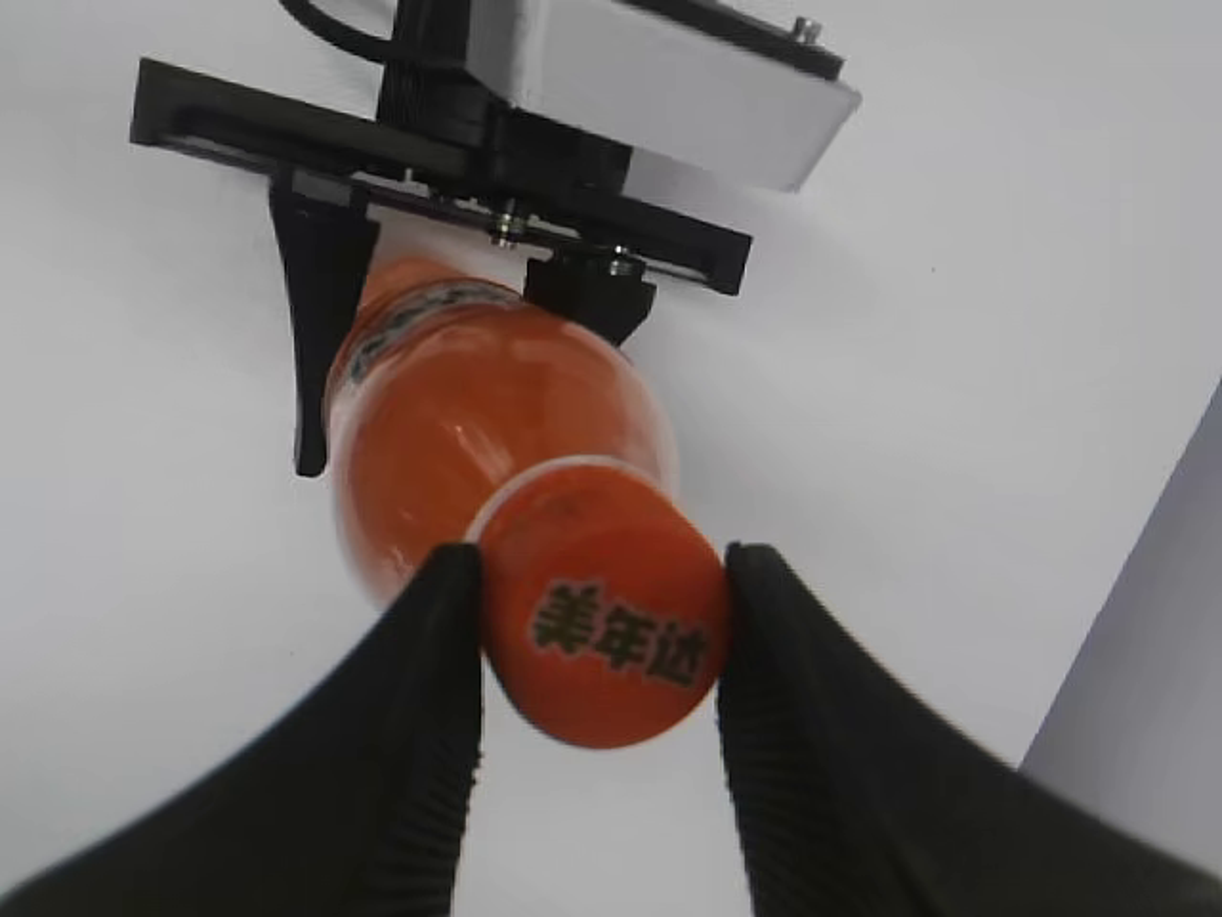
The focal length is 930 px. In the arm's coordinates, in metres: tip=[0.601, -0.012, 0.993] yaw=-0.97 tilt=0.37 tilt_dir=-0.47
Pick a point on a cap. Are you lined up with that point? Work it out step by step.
Cap: at (602, 640)
Where the gripper would land: (606, 619)
Gap right in the image ~ -0.007 m
Gap up in the image ~ 0.005 m (as if seen from straight overhead; perspective puts the point's pixel below the landing spot)
Image right, in the arm's axes = (cos(yaw), sin(yaw)) = (cos(-0.97), sin(-0.97)) = (0.565, -0.825)
Image up, in the arm's axes = (-sin(yaw), cos(yaw)) = (0.825, 0.565)
Move = gap right * image right + gap up * image up = -0.007 * (0.565, -0.825) + 0.005 * (0.825, 0.565) = (0.000, 0.009) m
Target = tip + move = (0.601, -0.012) + (0.000, 0.009) = (0.601, -0.003) m
Length of the move = sqrt(0.000**2 + 0.009**2) = 0.009 m
Lined up (within 0.02 m)? 0.009 < 0.02, so yes
